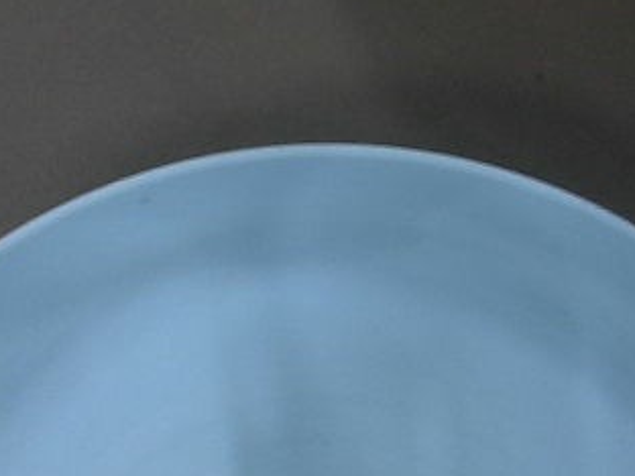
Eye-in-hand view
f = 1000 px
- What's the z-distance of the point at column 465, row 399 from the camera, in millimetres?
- Roughly 186 mm.
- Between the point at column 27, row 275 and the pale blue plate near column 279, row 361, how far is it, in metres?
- Roughly 0.047 m.
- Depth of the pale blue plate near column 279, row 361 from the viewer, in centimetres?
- Roughly 18.8 cm.
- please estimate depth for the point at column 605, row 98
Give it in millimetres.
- Roughly 192 mm.
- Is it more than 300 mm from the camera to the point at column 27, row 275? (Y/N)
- N.
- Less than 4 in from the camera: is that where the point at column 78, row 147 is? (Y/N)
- N.
